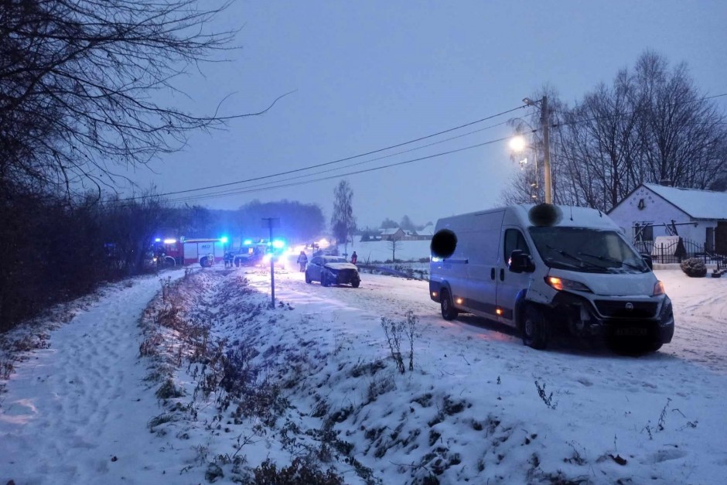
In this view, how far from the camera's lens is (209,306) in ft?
66.9

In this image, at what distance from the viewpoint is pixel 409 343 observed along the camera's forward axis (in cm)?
857

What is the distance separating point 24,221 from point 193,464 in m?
9.60

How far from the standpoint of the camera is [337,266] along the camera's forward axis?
23.7 meters

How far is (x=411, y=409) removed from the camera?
575 cm

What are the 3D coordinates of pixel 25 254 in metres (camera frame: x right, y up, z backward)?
(-9.22, -0.32, -13.40)

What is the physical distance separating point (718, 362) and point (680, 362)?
0.62 metres

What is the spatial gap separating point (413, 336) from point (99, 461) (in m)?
5.70

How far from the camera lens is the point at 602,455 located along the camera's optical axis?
12.8ft

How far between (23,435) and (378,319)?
747cm

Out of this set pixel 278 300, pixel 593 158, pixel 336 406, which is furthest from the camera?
pixel 593 158

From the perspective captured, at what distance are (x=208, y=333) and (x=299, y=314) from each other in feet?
8.45

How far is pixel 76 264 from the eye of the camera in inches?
752

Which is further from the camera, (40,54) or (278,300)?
(278,300)

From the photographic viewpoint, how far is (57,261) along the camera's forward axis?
18.1m

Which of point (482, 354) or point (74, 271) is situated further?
point (74, 271)

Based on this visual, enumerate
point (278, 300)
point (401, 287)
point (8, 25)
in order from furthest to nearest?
point (401, 287), point (278, 300), point (8, 25)

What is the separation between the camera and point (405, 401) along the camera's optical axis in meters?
6.00

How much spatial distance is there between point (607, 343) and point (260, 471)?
5.96 m

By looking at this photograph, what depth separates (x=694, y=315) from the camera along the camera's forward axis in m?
13.5

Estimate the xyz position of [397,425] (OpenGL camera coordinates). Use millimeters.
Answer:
(383, -2087, -5586)

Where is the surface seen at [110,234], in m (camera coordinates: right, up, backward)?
(-15.16, 0.46, -29.45)

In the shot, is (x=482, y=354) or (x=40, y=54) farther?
(x=482, y=354)
